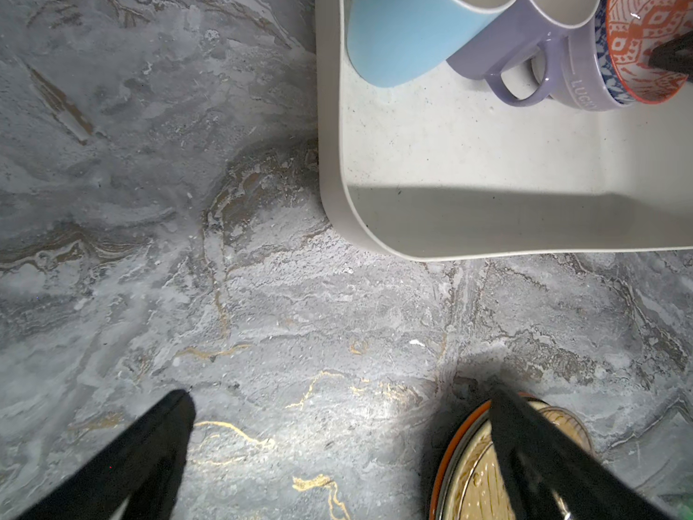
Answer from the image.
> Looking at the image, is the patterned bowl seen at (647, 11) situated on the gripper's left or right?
Pretty sure it's right.
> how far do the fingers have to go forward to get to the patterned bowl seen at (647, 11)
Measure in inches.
Approximately 10.2 in.
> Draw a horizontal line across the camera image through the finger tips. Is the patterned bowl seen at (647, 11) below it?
No.
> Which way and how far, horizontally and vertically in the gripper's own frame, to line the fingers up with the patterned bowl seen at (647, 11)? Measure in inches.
Go 10.6 in to the right and 4.9 in up.
